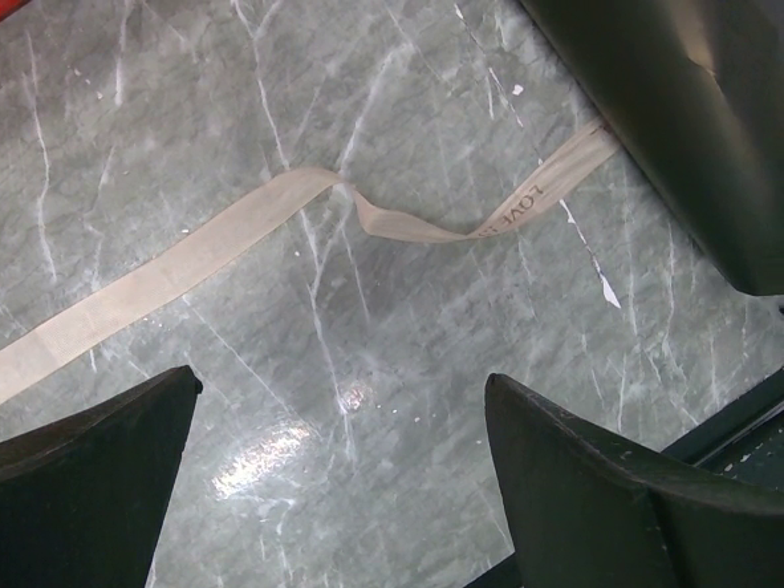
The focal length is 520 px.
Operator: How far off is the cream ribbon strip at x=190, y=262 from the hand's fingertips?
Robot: 181 millimetres, roughly.
